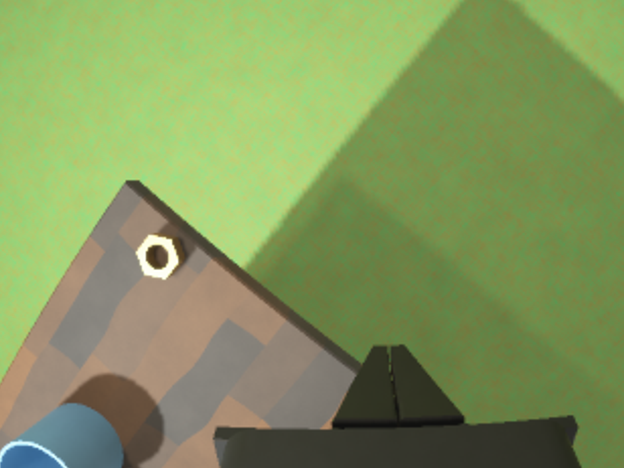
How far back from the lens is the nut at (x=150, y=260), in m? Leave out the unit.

0.4

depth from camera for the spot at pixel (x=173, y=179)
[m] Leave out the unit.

1.4

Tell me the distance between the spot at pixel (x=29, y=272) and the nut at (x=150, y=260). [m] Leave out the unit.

1.3

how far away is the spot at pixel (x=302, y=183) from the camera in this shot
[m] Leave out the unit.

1.4

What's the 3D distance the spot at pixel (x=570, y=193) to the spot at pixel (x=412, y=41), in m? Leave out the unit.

0.6

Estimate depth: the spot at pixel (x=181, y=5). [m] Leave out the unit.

1.4

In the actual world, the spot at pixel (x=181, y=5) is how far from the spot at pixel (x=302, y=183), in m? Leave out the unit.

0.6

